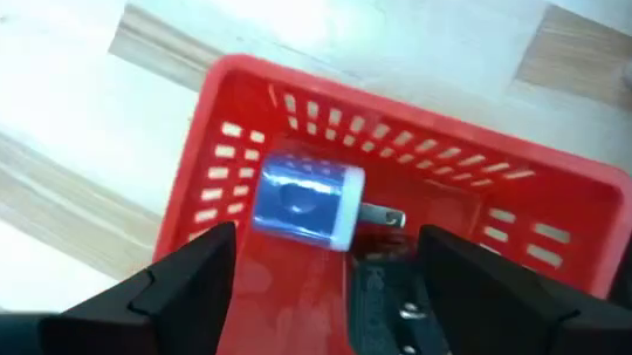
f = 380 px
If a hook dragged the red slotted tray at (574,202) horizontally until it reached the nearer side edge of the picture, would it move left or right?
Right

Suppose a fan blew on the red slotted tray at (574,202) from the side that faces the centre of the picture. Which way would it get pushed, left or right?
Right

